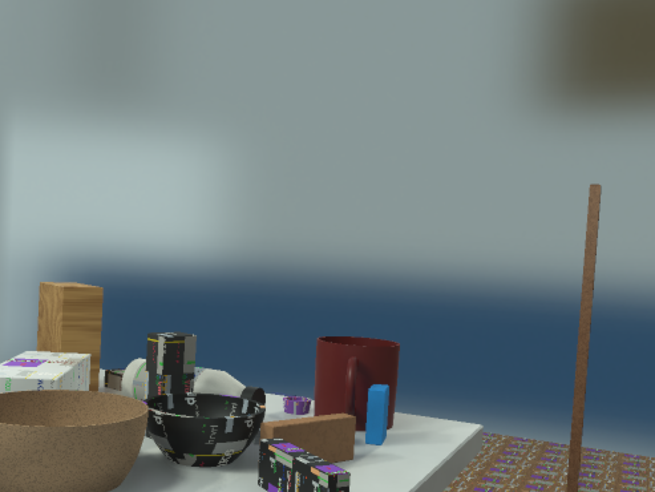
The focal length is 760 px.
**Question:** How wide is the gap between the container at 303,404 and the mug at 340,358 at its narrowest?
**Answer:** approx. 0.4 inches

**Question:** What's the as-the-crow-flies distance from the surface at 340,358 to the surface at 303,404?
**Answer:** approx. 3.7 inches

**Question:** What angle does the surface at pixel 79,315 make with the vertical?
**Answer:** approx. 0°

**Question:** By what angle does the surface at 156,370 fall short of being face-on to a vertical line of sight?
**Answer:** approx. 90°

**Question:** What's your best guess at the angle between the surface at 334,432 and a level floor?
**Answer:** approx. 90°

